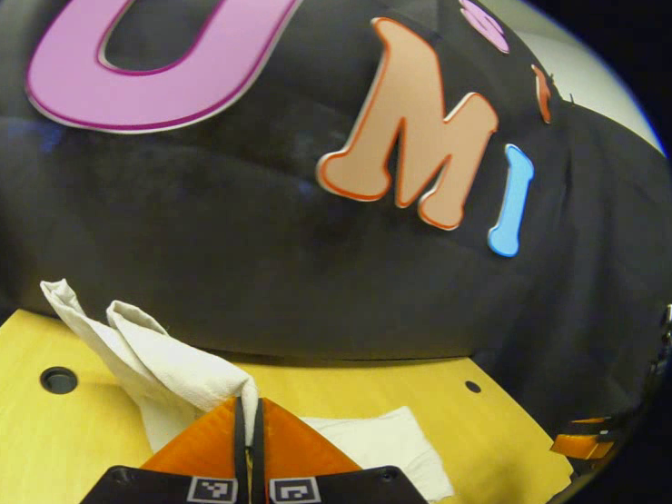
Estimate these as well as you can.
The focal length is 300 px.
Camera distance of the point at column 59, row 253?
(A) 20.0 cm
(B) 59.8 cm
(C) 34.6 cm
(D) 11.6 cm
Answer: A
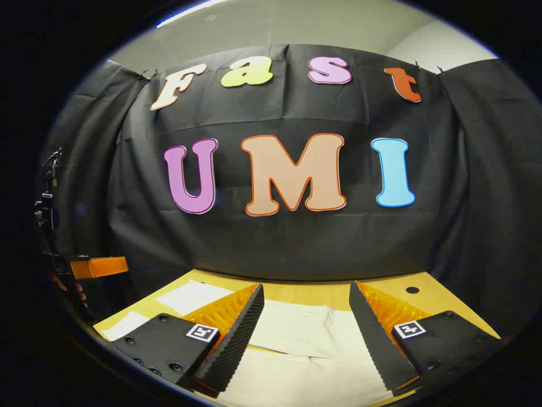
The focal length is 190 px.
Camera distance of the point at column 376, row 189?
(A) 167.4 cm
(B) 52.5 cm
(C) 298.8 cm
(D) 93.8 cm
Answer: B
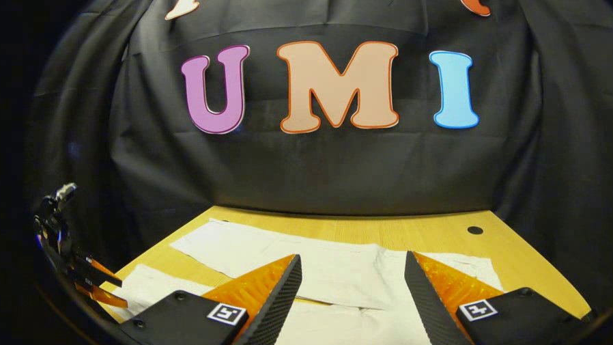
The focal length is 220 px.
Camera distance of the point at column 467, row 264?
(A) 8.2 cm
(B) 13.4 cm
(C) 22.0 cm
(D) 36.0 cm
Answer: D
